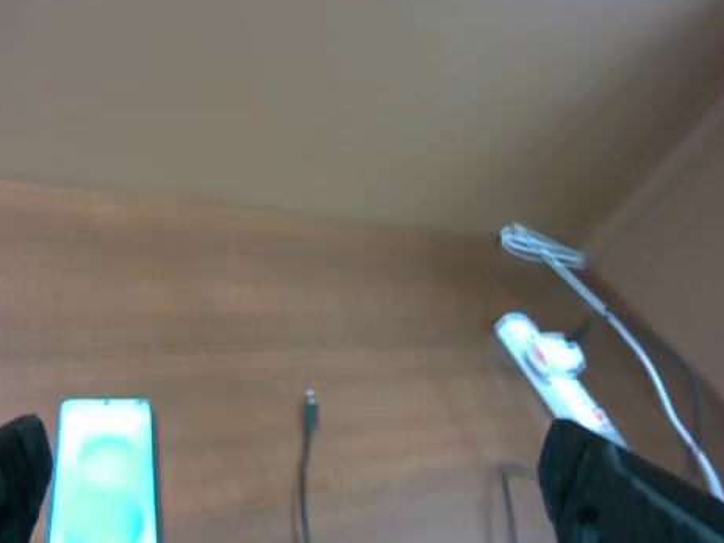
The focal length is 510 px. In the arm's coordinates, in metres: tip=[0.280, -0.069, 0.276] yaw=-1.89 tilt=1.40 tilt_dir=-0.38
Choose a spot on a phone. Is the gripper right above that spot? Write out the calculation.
Phone: at (105, 495)
Spot straight below the gripper: below the image
Error right in the image ≈ -0.038 m
Error up in the image ≈ 0.124 m
Image right, in the arm's axes = (cos(yaw), sin(yaw)) = (cos(-1.89), sin(-1.89)) = (-0.314, -0.949)
Image up, in the arm's axes = (-sin(yaw), cos(yaw)) = (0.949, -0.314)
Move = error right × image right + error up × image up = -0.038 × (-0.314, -0.949) + 0.124 × (0.949, -0.314) = (0.130, -0.003) m
Goal = tip + move = (0.280, -0.069) + (0.130, -0.003) = (0.410, -0.072) m
Length of the move = √(0.130² + (-0.003)²) = 0.130 m
Lined up (within 0.02 m)? 0.130 ≥ 0.02, so no
